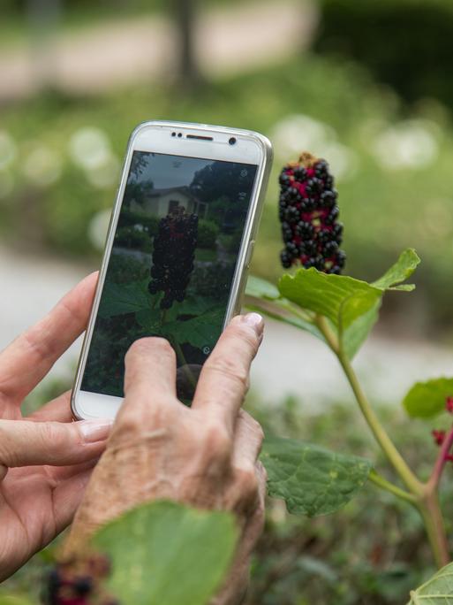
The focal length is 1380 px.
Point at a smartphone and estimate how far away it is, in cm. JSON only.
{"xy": [172, 254], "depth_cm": 63.3}
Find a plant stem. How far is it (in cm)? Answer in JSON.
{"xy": [370, 412], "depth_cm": 62.0}
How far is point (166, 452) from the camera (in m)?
0.489
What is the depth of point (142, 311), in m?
0.636
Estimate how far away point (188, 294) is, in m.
0.630
